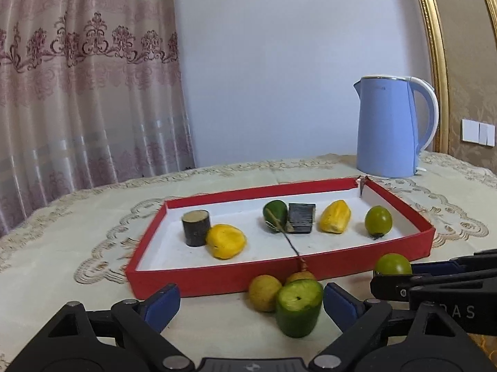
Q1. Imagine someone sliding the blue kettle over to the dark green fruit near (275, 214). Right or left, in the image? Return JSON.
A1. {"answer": "left"}

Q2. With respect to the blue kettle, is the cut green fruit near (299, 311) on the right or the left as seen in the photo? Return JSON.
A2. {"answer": "left"}

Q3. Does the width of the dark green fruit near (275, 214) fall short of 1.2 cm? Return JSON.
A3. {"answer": false}

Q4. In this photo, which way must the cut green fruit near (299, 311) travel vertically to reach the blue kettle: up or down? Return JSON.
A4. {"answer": "up"}

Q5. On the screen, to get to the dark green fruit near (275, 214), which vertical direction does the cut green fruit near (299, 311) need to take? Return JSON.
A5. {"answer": "up"}

